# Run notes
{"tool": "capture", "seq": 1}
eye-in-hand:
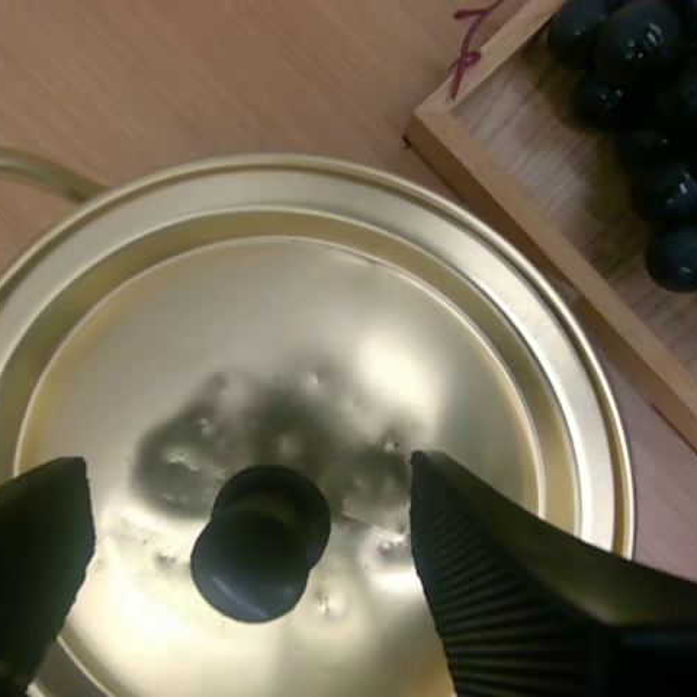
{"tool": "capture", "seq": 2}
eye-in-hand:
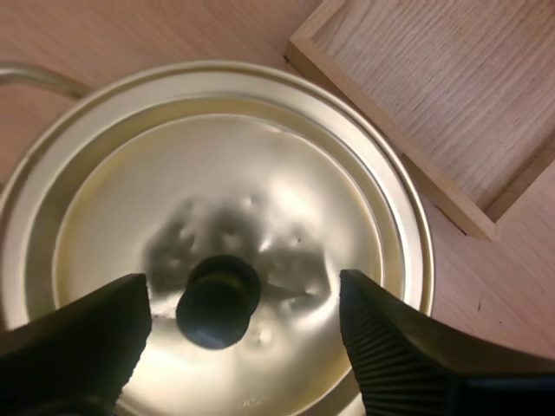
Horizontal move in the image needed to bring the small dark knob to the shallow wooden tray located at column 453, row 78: right.
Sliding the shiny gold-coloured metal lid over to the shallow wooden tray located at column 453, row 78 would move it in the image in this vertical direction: up.
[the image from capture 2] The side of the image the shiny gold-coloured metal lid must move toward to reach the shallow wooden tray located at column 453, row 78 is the right.
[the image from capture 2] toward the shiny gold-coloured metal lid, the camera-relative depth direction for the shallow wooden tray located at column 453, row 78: closer
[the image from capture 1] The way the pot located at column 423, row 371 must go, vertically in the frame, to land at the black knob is down.
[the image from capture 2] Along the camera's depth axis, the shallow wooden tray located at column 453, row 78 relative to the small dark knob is farther.
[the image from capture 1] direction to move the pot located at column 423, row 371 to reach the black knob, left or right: left
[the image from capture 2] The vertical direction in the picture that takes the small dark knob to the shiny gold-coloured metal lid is up.
